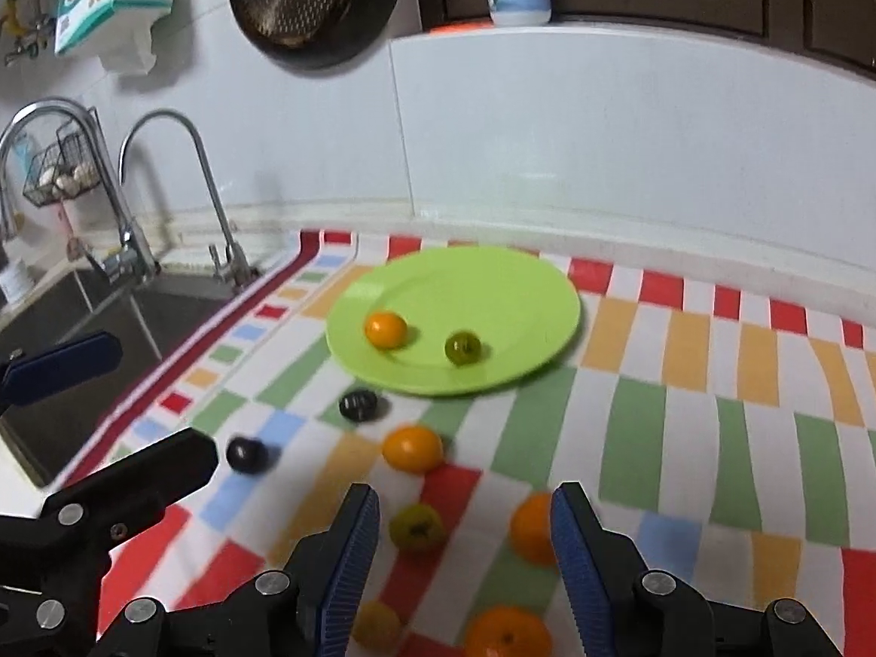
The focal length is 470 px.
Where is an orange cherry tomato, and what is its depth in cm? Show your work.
Location: (413, 449)
Edge pixels: (382, 449), (444, 449)
Span in pixels = 444 - 382 = 62 px
Physical span ≈ 3.8 cm
Distance from the camera = focal length · physical span / span in pixels = 470 · 3.8 / 62 = 28.8 cm
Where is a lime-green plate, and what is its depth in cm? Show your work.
Location: (505, 296)
Edge pixels: (326, 329), (580, 312)
Span in pixels = √((580 - 326)² + (329 - 312)²) = 255 px
Physical span ≈ 21.6 cm
Distance from the camera = focal length · physical span / span in pixels = 470 · 21.6 / 255 = 39.8 cm
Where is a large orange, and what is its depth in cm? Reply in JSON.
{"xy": [505, 646], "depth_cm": 17.3}
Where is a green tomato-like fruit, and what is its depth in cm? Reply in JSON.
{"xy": [464, 346], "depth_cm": 34.1}
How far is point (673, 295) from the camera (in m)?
0.41
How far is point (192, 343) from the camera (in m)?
0.44
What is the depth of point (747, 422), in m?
0.29
